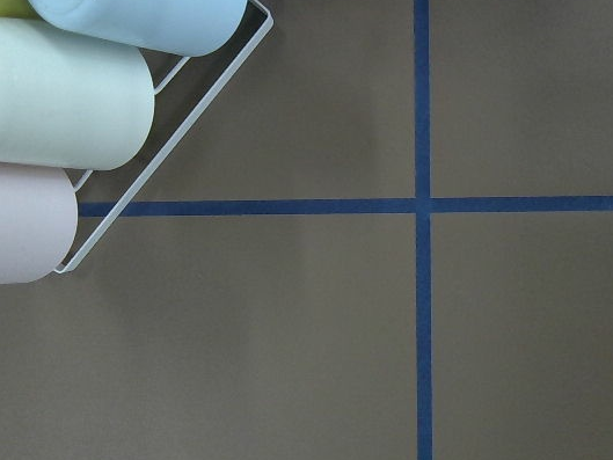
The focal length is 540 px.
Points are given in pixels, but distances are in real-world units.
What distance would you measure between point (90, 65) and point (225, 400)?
0.237 metres

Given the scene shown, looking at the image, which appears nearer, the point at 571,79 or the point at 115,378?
the point at 571,79

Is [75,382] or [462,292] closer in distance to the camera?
[462,292]

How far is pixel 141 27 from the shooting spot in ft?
0.796

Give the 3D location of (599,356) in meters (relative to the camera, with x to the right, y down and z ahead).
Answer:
(0.193, 0.083, 0.354)

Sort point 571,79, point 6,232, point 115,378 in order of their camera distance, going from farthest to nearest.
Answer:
point 115,378, point 571,79, point 6,232

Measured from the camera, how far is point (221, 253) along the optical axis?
37.2cm

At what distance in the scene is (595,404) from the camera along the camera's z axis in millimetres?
355

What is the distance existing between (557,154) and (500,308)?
108 millimetres

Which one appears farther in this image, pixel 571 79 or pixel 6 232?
pixel 571 79

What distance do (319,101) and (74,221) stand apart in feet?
0.564

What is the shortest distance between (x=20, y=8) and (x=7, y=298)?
8.92 inches

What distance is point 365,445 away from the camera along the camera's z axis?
0.370 m

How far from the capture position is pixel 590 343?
13.94 inches

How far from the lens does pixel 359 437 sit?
370mm

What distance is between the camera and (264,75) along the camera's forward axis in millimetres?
364

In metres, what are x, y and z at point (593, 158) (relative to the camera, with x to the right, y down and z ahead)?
(0.188, -0.047, 0.348)

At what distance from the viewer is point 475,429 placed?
1.190 ft

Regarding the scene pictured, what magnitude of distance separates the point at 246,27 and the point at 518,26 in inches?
7.09

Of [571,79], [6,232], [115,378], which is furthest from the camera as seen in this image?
[115,378]

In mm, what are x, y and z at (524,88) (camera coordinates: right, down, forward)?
(143, -93, 350)

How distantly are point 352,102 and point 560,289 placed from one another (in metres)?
0.185

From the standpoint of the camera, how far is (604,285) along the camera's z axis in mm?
352
